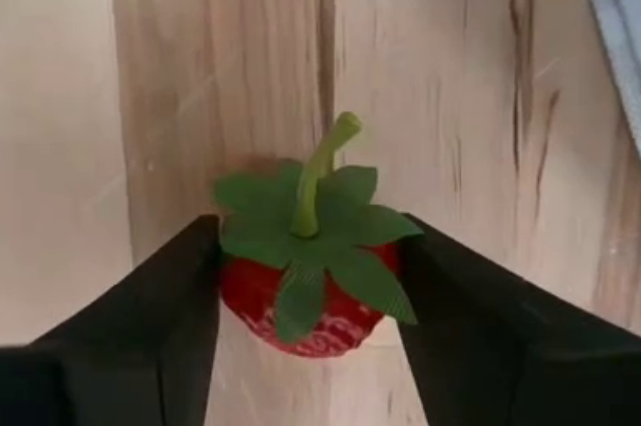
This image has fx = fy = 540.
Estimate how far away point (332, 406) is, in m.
0.129
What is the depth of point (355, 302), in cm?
8.8
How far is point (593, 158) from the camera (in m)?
0.111
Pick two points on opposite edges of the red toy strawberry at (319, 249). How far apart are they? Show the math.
True span ≈ 3.5 cm
Opposite edges: (226, 301), (394, 209)
Span in the image = √((394 − 226)² + (301 − 209)²) = 192 px
